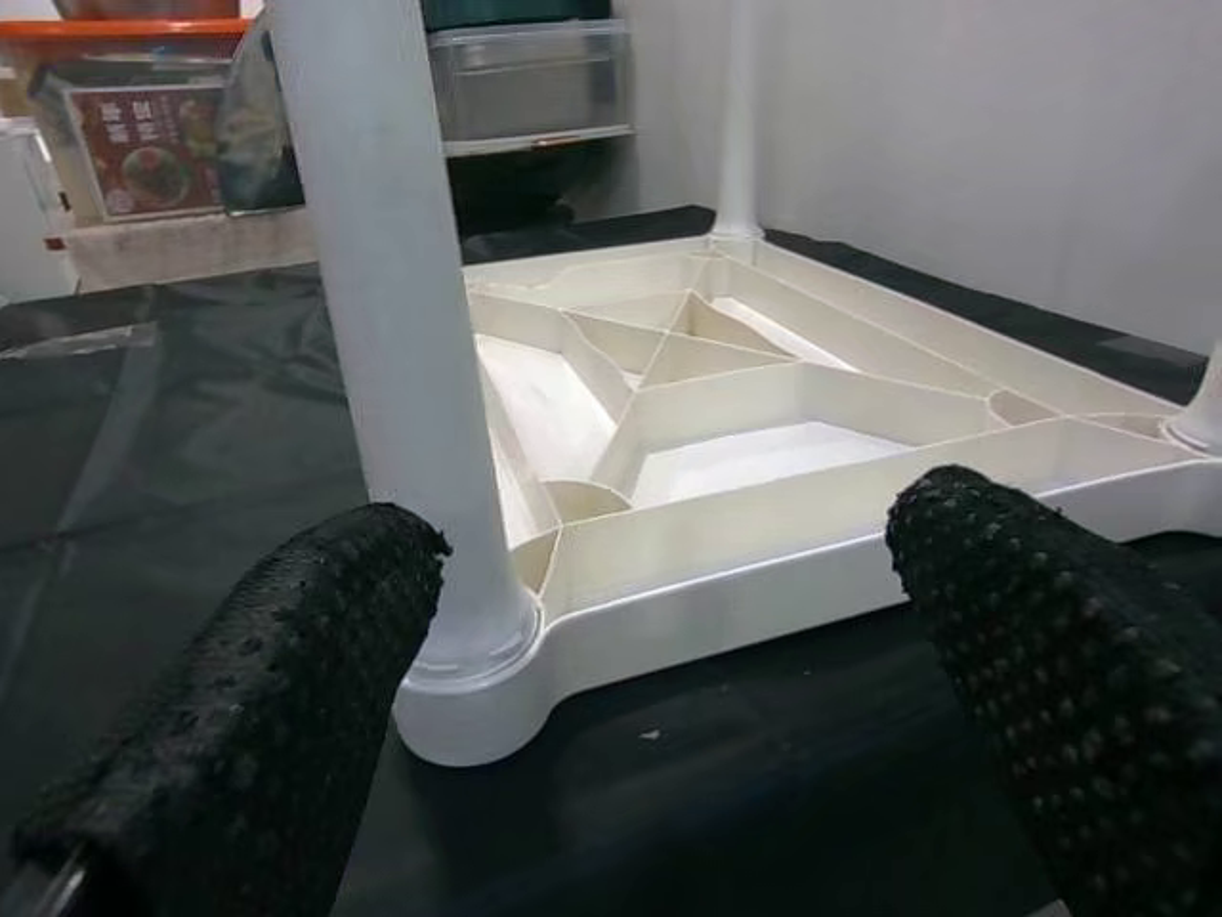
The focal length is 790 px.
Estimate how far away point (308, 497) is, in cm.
40.8
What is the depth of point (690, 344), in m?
0.48
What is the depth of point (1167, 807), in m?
0.06
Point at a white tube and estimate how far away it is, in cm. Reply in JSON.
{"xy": [354, 62], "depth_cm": 16.8}
